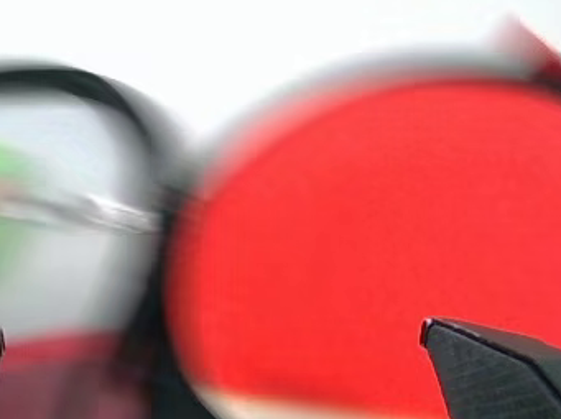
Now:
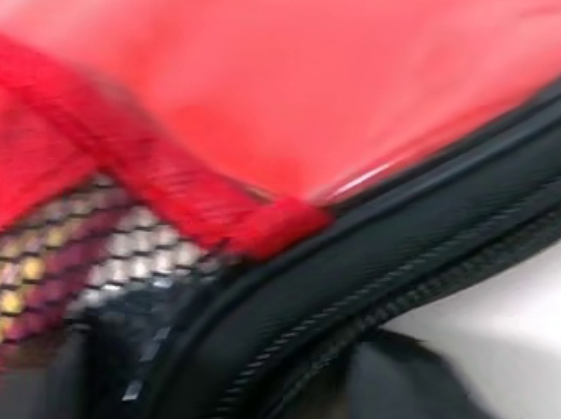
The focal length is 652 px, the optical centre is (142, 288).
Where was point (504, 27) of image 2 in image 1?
out of view
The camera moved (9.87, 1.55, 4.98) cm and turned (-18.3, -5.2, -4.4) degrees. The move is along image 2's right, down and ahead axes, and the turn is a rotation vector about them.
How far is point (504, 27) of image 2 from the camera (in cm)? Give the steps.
Match in image 1: out of view, so can't triangulate
Depth by eye ≈ 9.4 cm
